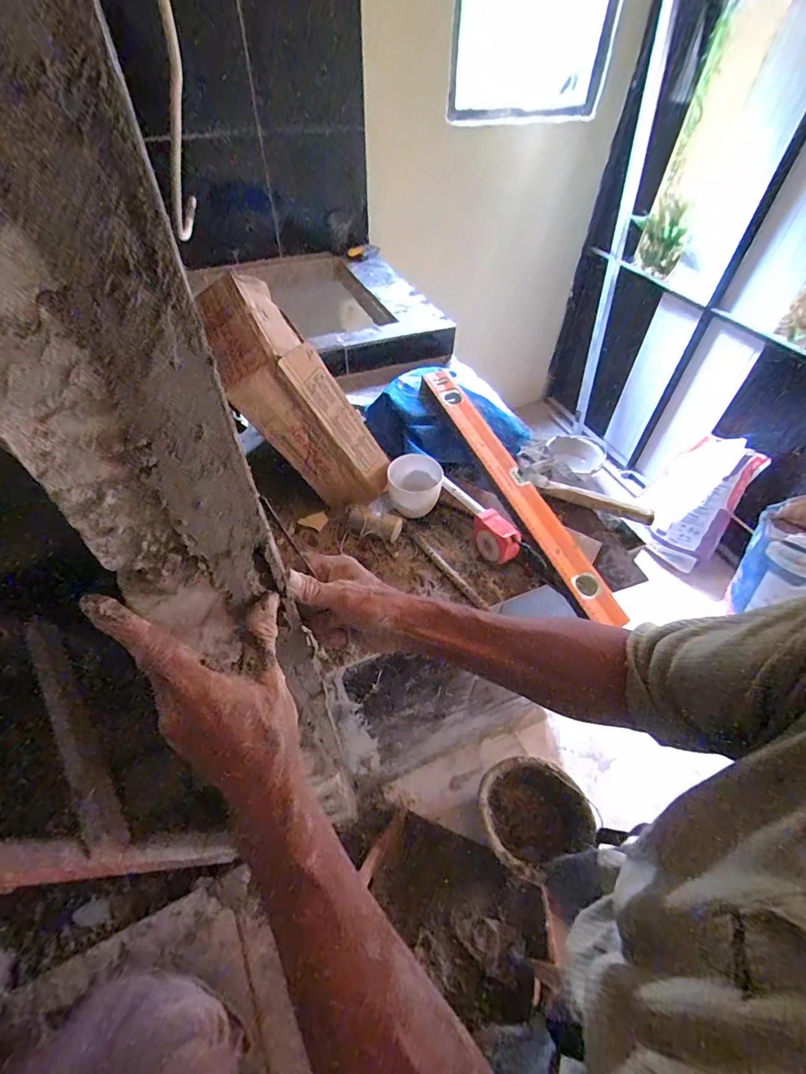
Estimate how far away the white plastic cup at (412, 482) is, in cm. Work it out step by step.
Edge pixels: (414, 453), (414, 519)
Actual size ≈ 11.8 cm
Apparent size = 519 − 453 = 66 px
Focal length ≈ 450 px
Depth = focal length × actual size / apparent size = 450 × 11.8 / 66 = 80.5 cm
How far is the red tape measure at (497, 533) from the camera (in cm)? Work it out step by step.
Edge pixels: (494, 509), (494, 564)
Actual size ≈ 9.1 cm
Apparent size = 564 − 509 = 55 px
Depth = focal length × actual size / apparent size = 450 × 9.1 / 55 = 74.5 cm
